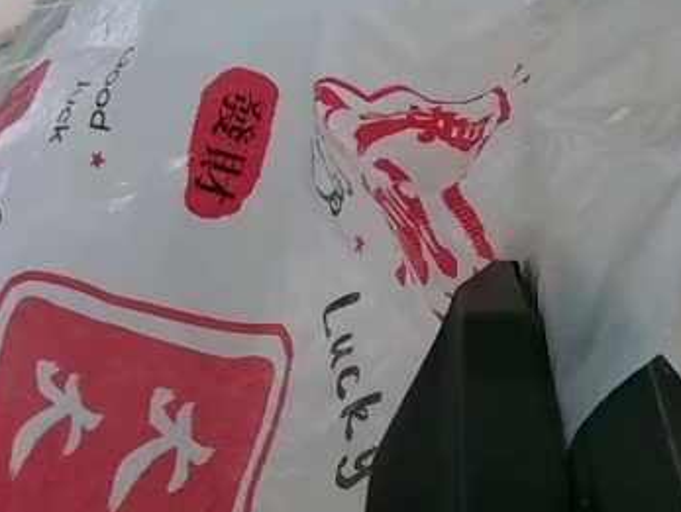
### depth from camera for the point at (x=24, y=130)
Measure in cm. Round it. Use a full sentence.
The camera's distance to the point at (x=24, y=130) comes out to 18 cm.

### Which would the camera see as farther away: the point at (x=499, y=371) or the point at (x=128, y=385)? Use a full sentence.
Given the point at (x=499, y=371) and the point at (x=128, y=385), the farther one from the lens is the point at (x=128, y=385).

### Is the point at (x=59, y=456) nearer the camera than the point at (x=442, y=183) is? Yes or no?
no

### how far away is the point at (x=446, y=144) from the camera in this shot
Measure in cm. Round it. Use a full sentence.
The z-distance from the camera to the point at (x=446, y=144) is 13 cm.

